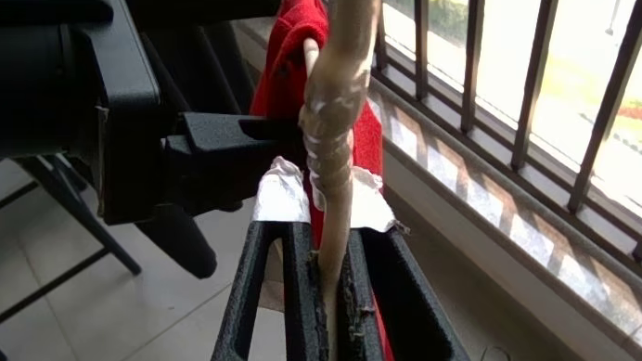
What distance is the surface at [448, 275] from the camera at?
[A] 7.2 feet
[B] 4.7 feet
[B]
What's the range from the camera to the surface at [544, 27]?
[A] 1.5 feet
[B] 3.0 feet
[B]
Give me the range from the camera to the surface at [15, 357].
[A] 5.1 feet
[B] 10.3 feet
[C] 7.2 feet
[A]
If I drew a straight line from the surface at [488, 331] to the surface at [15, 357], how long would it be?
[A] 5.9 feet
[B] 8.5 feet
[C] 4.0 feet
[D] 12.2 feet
[C]
